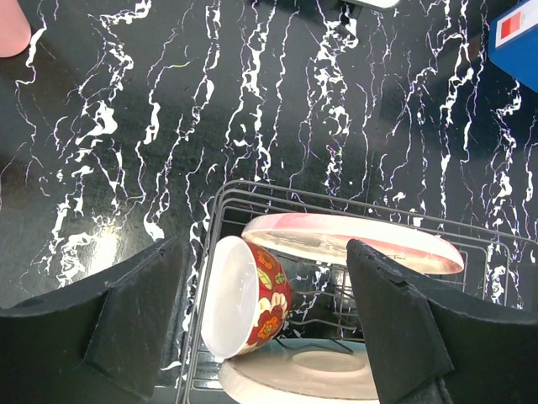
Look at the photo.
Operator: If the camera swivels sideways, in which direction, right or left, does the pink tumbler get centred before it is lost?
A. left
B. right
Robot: A. left
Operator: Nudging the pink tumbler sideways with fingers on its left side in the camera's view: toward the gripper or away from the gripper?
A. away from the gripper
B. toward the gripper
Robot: B. toward the gripper
